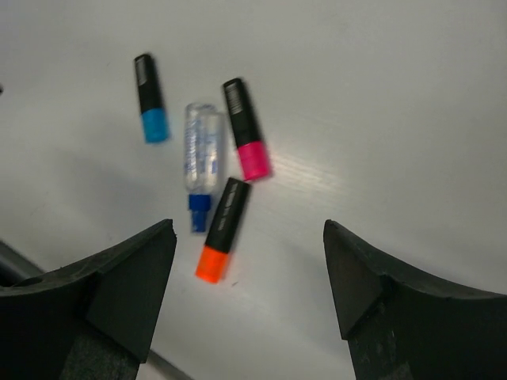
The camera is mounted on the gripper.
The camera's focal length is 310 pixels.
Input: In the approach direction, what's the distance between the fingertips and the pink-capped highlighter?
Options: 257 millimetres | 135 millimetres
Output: 135 millimetres
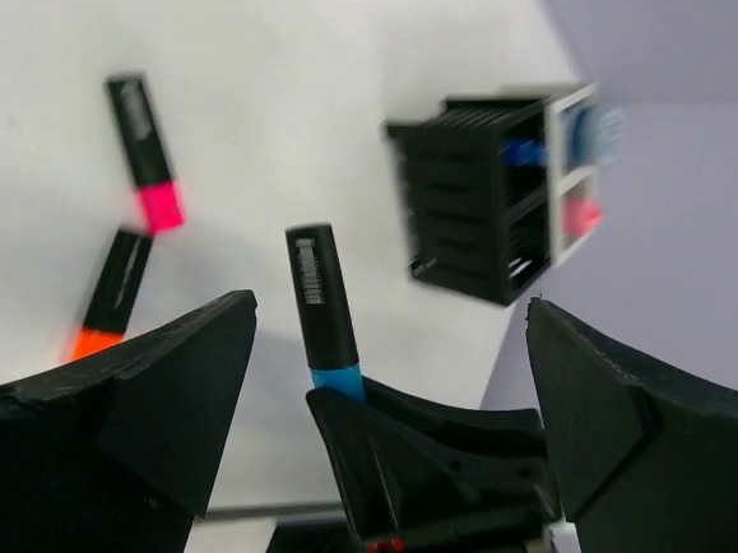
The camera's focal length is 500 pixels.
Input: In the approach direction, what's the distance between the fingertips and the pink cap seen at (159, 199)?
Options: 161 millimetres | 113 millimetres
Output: 161 millimetres
